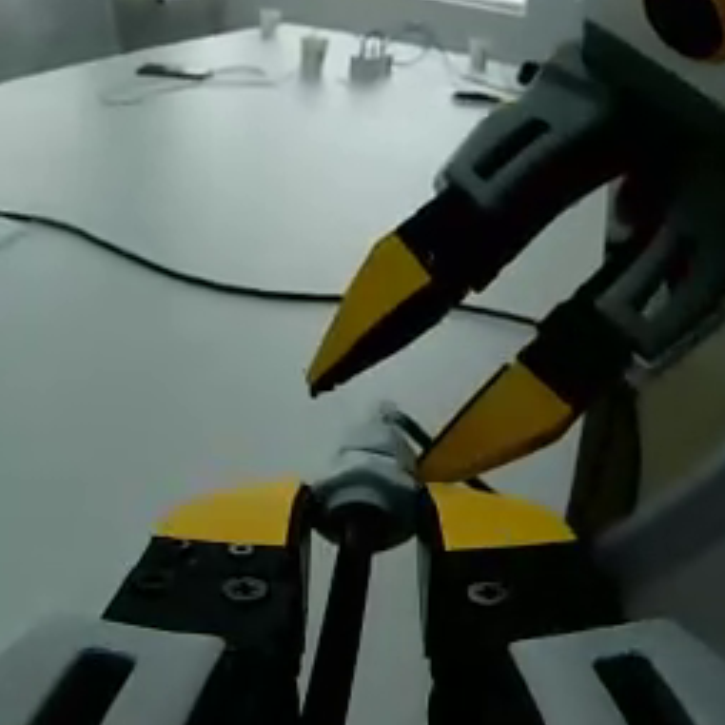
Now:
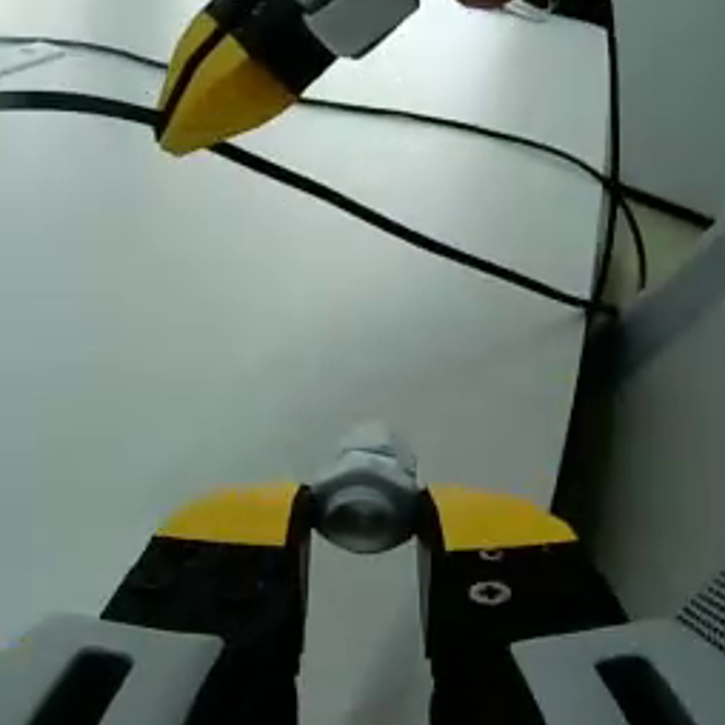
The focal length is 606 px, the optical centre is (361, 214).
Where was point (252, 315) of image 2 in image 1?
hidden
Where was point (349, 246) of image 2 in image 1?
hidden
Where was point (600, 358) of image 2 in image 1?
hidden
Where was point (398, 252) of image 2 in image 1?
hidden
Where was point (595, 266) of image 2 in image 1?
[573, 478]
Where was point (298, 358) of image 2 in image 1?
hidden
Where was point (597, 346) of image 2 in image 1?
hidden
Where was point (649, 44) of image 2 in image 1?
hidden
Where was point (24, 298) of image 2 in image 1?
out of view
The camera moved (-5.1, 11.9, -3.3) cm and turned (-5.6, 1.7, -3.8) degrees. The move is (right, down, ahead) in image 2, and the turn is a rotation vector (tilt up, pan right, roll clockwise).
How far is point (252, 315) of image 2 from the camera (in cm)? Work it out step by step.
In image 1: hidden, so can't triangulate
Depth ≈ 31.5 cm
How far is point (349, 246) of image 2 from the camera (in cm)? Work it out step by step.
In image 1: hidden, so can't triangulate
Depth ≈ 38.8 cm
